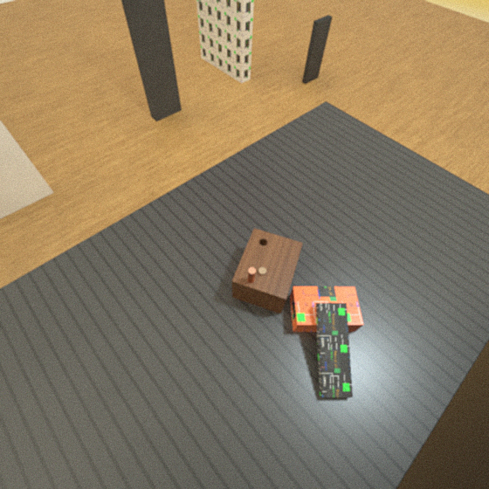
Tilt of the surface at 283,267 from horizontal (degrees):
0
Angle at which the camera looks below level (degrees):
57
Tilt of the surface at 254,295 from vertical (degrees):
0
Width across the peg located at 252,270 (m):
0.012
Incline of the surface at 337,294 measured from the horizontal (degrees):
0
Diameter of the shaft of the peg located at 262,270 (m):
0.013
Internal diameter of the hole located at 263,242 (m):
0.016
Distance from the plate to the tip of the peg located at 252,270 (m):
0.035
